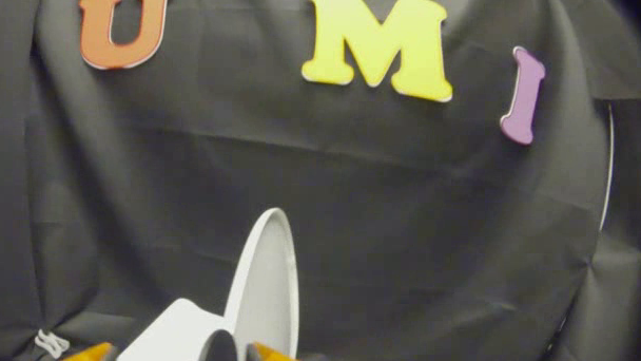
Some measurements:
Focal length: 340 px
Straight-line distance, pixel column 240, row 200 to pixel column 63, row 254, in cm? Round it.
68 cm
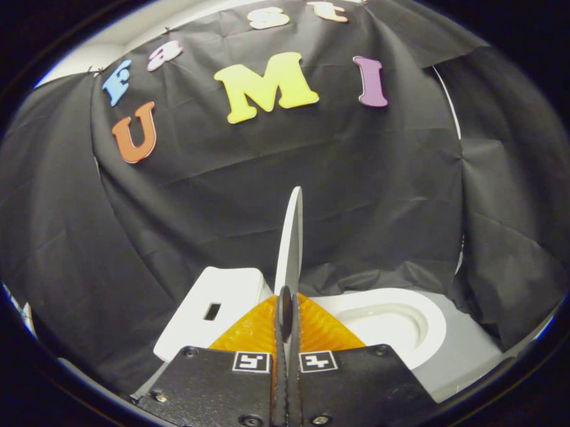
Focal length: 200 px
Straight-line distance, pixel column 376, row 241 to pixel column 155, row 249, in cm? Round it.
133 cm
